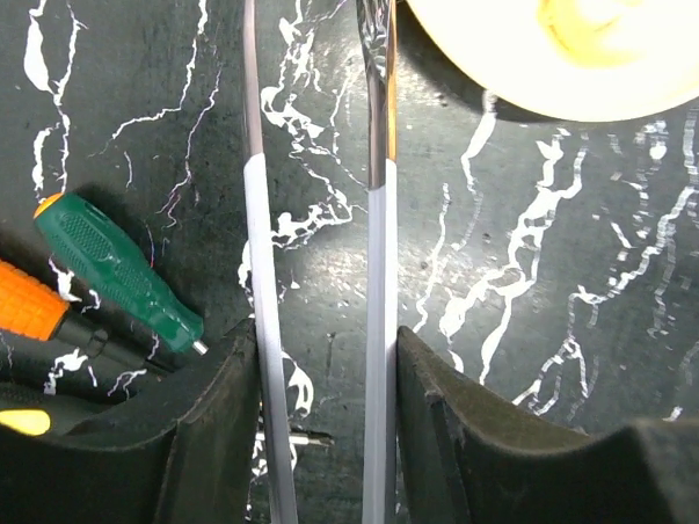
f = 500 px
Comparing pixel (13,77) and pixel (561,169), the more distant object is pixel (561,169).
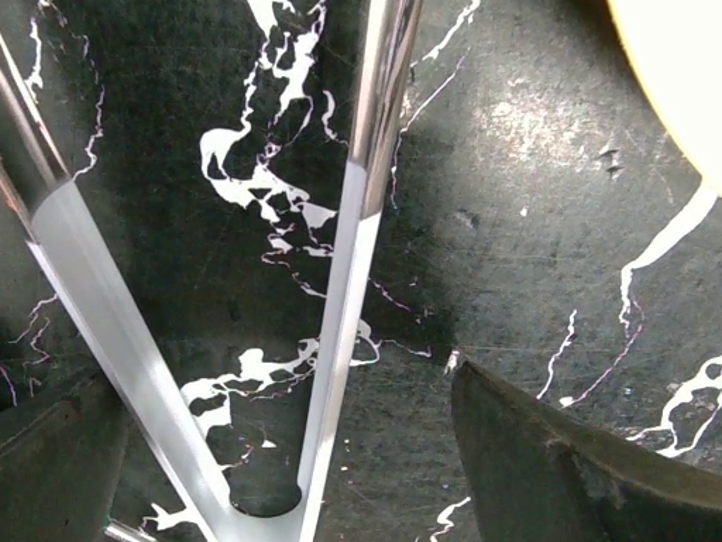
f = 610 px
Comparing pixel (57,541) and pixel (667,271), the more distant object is pixel (667,271).
